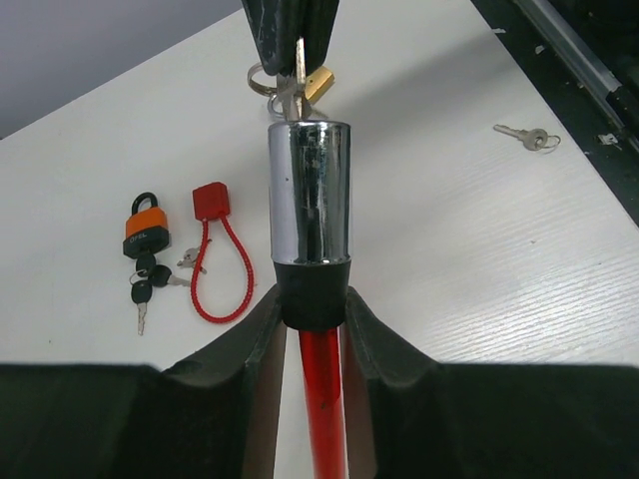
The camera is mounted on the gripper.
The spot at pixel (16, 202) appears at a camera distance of 50 centimeters.
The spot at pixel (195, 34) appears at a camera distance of 50 centimeters.
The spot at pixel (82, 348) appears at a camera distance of 39 centimeters.
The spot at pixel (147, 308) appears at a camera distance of 38 centimeters.
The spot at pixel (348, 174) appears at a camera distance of 11 centimeters.
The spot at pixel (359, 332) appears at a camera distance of 10 centimeters.
